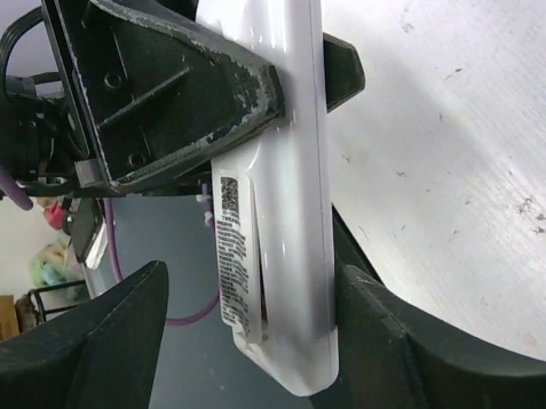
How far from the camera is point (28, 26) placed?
0.592ft

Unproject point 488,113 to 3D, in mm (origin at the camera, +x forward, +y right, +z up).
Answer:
(286, 134, 57)

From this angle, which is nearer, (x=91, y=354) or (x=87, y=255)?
(x=91, y=354)

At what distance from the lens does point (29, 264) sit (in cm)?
217.0

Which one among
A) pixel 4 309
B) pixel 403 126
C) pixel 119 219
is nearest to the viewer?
pixel 403 126

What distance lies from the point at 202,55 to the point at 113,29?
60 millimetres

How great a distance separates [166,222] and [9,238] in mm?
2003

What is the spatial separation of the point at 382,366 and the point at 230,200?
0.229 feet

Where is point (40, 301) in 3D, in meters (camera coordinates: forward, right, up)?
(1.945, -1.031, -0.429)

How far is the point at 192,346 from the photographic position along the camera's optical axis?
570 millimetres

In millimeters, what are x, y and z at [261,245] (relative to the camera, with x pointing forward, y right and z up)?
(136, -4, -12)

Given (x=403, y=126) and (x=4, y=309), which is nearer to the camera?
(x=403, y=126)

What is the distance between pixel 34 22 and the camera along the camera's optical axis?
180mm

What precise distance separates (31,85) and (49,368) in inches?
8.02

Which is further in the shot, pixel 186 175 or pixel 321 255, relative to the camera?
pixel 186 175

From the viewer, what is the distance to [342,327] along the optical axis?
0.132 metres

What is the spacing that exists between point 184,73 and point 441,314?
25.8 cm

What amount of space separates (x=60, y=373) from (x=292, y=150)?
0.079 m

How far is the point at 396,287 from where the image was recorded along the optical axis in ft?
1.116

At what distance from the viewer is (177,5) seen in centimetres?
18.4

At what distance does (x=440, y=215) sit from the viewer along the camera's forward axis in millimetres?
312

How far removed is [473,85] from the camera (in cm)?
29.2

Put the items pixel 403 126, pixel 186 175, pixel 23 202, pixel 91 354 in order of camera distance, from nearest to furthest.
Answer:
1. pixel 91 354
2. pixel 186 175
3. pixel 23 202
4. pixel 403 126
